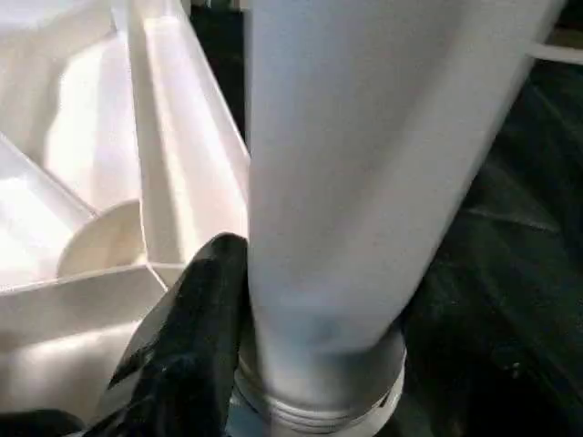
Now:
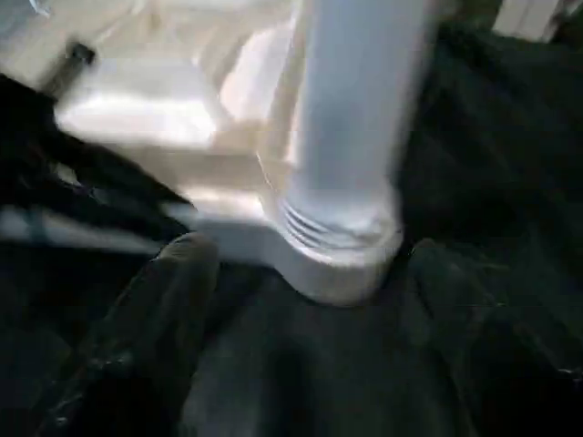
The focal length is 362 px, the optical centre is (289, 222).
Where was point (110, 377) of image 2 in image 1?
on the gripper
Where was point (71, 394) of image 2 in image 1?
on the gripper
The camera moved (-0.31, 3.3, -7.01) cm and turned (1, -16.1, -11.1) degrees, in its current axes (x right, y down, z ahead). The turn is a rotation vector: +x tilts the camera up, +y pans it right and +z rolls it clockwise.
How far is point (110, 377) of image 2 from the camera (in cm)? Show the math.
In image 1: it moves with the camera, so can't triangulate
Depth by eye ≈ 5.7 cm
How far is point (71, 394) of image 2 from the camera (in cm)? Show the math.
In image 1: it moves with the camera, so can't triangulate
Depth by eye ≈ 5.3 cm
